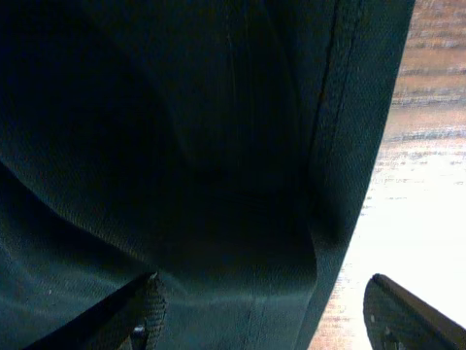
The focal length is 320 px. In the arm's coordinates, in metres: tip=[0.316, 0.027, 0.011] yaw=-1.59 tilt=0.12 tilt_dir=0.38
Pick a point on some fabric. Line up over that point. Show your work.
Fabric: pixel (171, 122)
Where the gripper would land: (265, 265)
Error right in the image ≈ -0.029 m
Error up in the image ≈ 0.047 m
Image right, in the arm's axes = (cos(yaw), sin(yaw)) = (cos(-1.59), sin(-1.59)) = (-0.019, -1.000)
Image up, in the arm's axes = (-sin(yaw), cos(yaw)) = (1.000, -0.019)
Move = error right * image right + error up * image up = -0.029 * (-0.019, -1.000) + 0.047 * (1.000, -0.019) = (0.048, 0.028) m
Target = tip + move = (0.316, 0.027) + (0.048, 0.028) = (0.364, 0.055) m
Distance to move = sqrt(0.048^2 + 0.028^2) = 0.056 m
Lined up before the move (within 0.02 m)? 0.056 >= 0.02, so no
